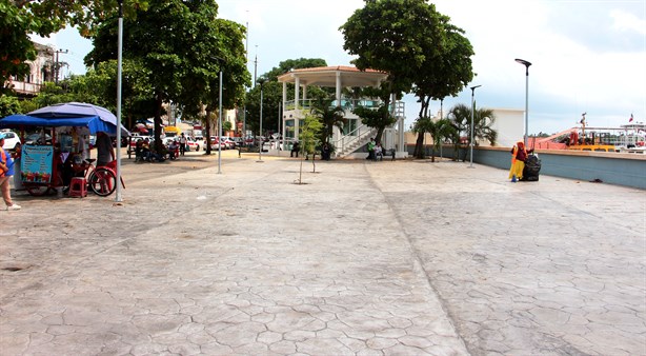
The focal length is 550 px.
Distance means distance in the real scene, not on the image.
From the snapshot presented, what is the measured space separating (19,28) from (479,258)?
7173 mm

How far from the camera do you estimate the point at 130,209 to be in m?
11.5

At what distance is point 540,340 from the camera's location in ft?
14.2

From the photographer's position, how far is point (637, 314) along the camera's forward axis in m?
5.05

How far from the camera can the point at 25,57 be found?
26.9 ft

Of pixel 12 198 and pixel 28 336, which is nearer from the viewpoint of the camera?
pixel 28 336

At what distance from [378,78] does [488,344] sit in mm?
42008

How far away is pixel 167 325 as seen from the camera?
4.49 m

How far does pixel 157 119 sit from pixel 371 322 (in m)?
28.4

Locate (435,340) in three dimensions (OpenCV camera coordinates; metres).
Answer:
(0.87, 1.26, 4.25)

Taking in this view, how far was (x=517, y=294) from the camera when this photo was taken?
18.4 ft

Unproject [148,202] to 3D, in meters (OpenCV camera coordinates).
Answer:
(-4.03, 0.57, 12.71)

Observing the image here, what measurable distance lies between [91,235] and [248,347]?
5343 mm

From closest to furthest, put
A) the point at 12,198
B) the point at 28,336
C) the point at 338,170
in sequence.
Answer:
the point at 28,336
the point at 12,198
the point at 338,170

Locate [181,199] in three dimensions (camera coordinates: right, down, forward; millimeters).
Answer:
(-3470, 529, 13461)

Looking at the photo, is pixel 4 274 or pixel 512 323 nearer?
pixel 512 323

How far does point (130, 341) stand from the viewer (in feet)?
13.6

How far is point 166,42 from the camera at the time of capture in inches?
1070

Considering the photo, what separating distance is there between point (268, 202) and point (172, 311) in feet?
26.9

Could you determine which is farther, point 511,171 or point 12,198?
point 511,171

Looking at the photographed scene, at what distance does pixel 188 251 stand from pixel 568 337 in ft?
16.0

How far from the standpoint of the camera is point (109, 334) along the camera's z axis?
4301 mm

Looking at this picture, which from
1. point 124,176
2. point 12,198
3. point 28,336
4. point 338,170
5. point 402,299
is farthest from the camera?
point 338,170
